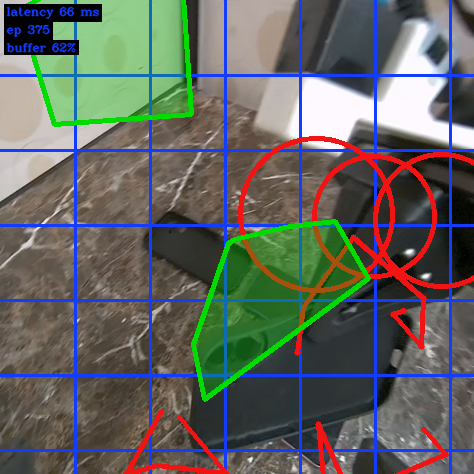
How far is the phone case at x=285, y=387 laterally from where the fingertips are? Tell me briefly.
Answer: About 2.2 in right.
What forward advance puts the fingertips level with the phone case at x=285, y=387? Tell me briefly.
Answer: Close to 3.2 in.
